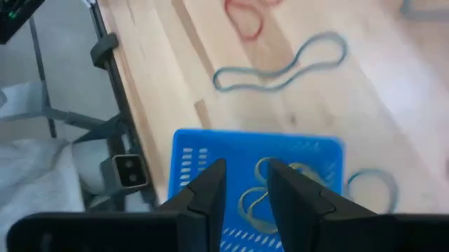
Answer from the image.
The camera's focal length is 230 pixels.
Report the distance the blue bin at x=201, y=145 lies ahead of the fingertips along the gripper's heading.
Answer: 13.7 cm.
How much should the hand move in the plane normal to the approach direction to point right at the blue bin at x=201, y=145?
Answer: Left: 3.8 cm; down: 5.4 cm.
